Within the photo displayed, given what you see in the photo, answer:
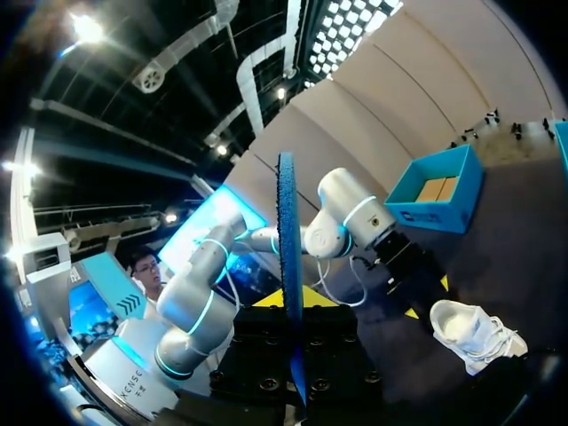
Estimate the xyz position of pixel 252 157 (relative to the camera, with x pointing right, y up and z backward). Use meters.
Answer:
(-0.474, 0.656, -1.905)

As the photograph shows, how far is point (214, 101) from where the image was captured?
4154 mm

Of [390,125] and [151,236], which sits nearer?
[390,125]

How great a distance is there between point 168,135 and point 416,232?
547.5cm

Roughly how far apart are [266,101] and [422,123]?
552.6 cm

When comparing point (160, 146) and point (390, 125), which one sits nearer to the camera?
point (390, 125)

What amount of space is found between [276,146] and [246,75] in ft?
12.916

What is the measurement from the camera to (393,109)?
1826mm

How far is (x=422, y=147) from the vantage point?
1956mm

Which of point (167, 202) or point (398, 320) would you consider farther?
point (167, 202)

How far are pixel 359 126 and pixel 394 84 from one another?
815 millimetres

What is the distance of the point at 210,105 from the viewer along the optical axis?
4.171 meters

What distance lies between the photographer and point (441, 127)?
171.0cm

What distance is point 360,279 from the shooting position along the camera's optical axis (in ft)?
2.496

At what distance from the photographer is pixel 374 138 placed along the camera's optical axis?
1.896 meters

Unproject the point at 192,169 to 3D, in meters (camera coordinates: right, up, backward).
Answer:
(-3.578, 1.661, -5.558)

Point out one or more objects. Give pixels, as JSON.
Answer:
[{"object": "white shoe", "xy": [476, 334]}]

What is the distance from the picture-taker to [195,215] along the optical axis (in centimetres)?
167.0
